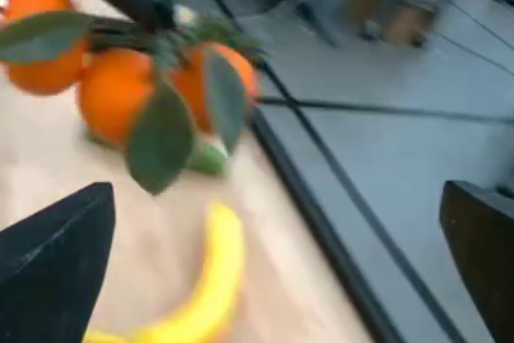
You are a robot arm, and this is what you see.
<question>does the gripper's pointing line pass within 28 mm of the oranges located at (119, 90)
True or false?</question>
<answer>False</answer>
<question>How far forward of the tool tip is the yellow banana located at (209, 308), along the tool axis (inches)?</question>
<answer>8.2 in in the pointing direction.</answer>
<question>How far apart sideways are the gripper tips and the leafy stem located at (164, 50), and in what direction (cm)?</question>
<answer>Should be 3.6 cm to the left.</answer>
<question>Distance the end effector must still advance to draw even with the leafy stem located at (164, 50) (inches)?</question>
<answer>It's 3.7 in.</answer>
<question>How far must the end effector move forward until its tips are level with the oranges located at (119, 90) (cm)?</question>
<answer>About 8.8 cm.</answer>
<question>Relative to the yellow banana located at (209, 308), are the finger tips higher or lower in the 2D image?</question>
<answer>The finger tips are higher in the 2D image.</answer>
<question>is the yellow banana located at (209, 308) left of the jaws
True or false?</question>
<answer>True</answer>
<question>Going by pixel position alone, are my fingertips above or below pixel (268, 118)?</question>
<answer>The fingertips appear below pixel (268, 118) in the photo.</answer>
